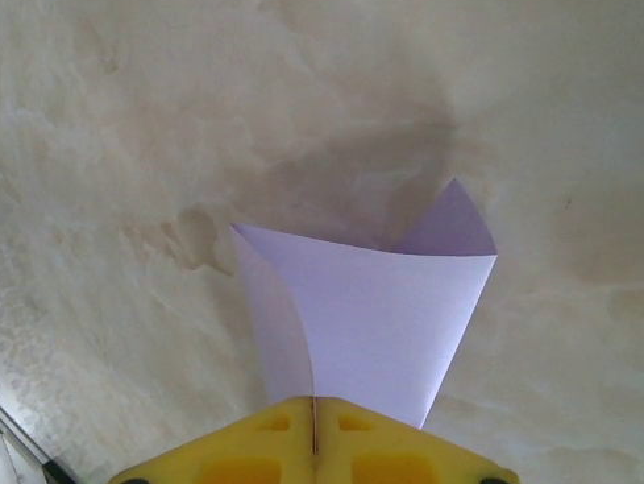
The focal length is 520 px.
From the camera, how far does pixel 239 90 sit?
159 mm

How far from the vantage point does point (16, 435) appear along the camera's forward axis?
0.62 m

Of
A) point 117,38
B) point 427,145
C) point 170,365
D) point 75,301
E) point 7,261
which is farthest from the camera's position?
point 7,261

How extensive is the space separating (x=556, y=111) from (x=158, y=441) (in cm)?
28.5

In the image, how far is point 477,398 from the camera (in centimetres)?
13.9

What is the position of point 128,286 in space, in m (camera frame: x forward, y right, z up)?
(0.262, -0.099, -0.023)

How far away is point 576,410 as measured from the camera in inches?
4.75

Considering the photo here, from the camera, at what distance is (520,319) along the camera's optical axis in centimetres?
12.2

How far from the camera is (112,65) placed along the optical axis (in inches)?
8.01

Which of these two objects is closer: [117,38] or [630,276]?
[630,276]

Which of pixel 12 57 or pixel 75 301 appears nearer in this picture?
pixel 12 57

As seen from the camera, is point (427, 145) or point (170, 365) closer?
point (427, 145)

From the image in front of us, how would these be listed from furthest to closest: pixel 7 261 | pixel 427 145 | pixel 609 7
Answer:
pixel 7 261, pixel 427 145, pixel 609 7

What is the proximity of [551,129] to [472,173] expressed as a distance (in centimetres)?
2.0

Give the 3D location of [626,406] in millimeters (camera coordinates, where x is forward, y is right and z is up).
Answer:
(113, 65, -35)

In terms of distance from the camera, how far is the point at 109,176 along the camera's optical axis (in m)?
0.24

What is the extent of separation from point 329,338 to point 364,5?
90 mm

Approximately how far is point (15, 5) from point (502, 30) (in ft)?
0.81

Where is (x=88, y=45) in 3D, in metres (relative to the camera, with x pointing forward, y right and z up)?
(0.210, -0.097, 0.082)

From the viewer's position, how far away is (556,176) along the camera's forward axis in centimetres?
10.6

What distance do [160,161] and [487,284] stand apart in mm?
137

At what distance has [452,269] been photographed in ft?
0.42

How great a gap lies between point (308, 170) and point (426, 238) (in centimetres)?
4.1
